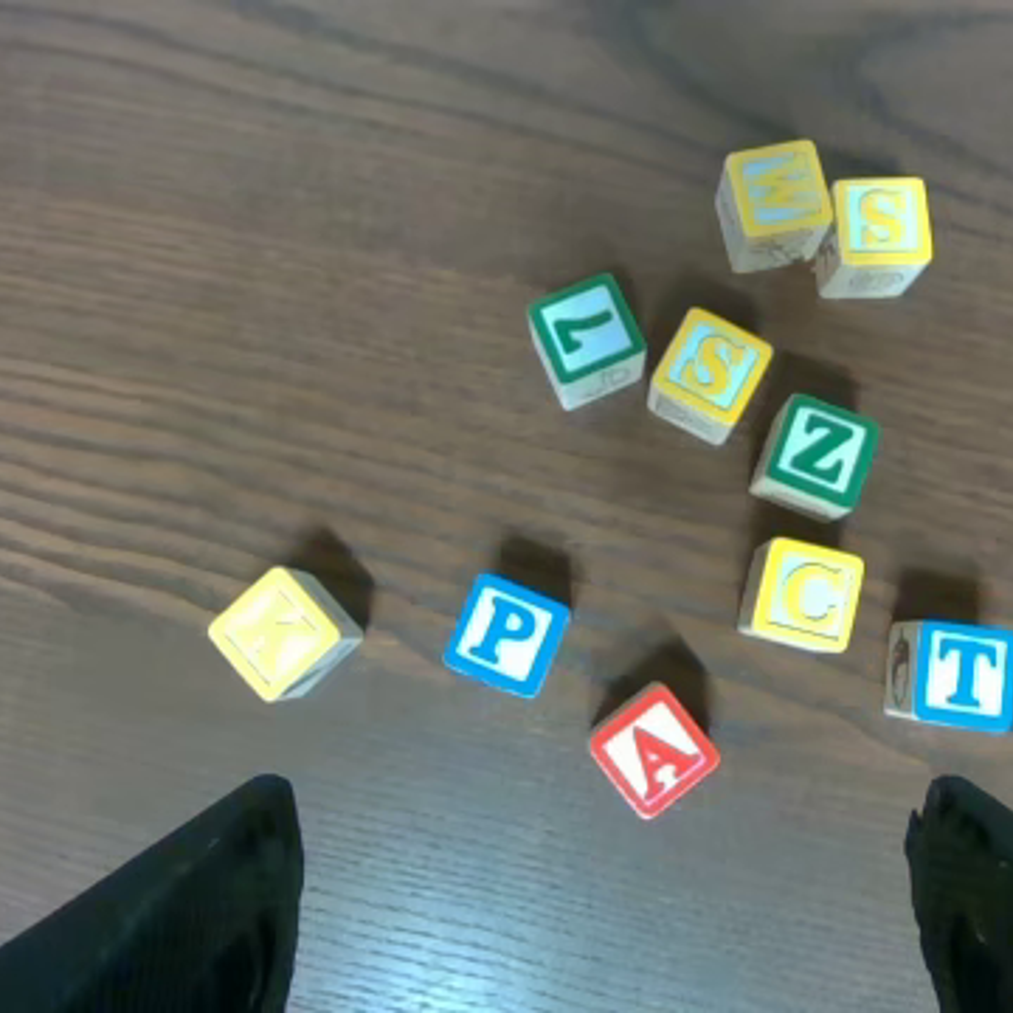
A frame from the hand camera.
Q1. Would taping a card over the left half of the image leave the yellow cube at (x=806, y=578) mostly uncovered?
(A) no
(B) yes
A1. B

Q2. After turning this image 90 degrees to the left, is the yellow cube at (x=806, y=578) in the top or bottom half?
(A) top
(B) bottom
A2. A

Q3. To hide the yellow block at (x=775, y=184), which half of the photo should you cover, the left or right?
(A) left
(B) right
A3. B

